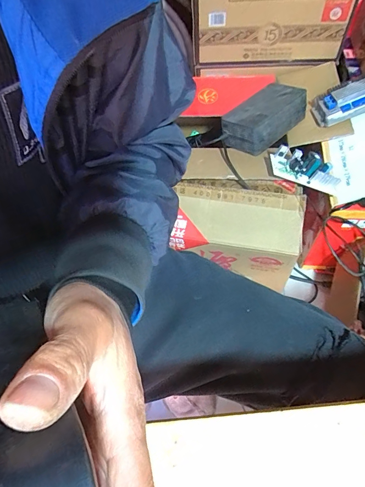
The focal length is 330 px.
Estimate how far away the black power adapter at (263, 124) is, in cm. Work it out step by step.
Endpoints: (226, 145), (306, 91)
Physical size ~ 22.3 cm
Size in pixels = sqrt((306 - 226)**2 + (145 - 91)**2) = 97 px
Distance from the camera = focal length * physical size / size in pixels = 330 * 22.3 / 97 = 75.9 cm
